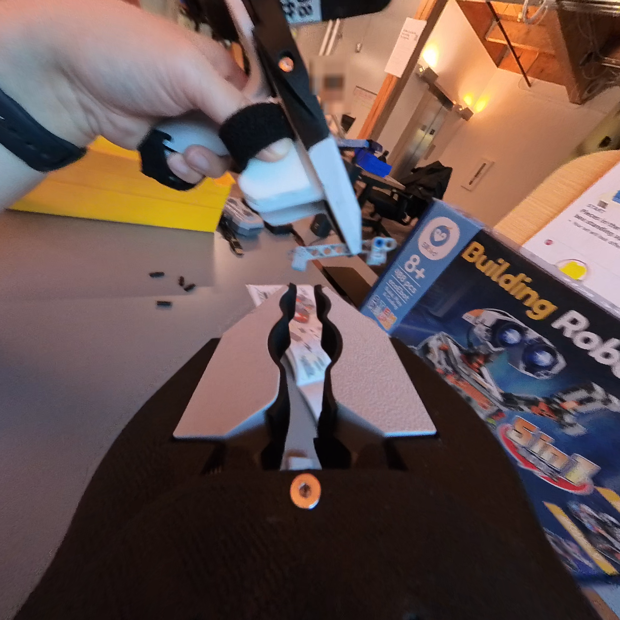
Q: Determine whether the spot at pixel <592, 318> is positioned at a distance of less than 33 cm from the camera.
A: Yes.
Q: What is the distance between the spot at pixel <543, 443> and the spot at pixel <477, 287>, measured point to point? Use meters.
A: 0.142 m.
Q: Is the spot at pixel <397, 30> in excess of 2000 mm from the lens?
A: Yes.
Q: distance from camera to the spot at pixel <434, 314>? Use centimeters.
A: 29.1 cm.
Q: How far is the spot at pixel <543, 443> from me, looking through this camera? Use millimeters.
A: 217 mm.
